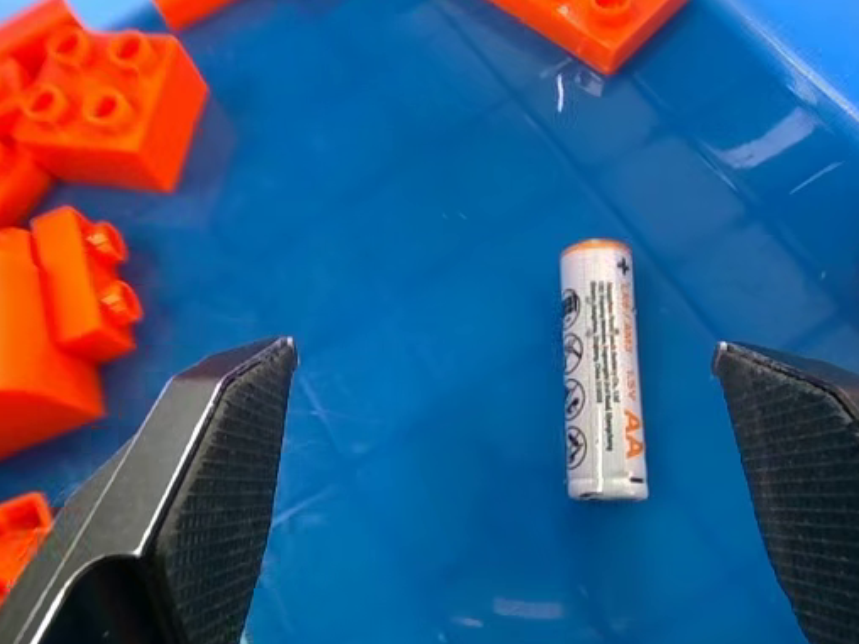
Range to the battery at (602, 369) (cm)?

12.2 cm

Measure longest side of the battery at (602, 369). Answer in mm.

50 mm

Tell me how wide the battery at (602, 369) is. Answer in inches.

0.5 in

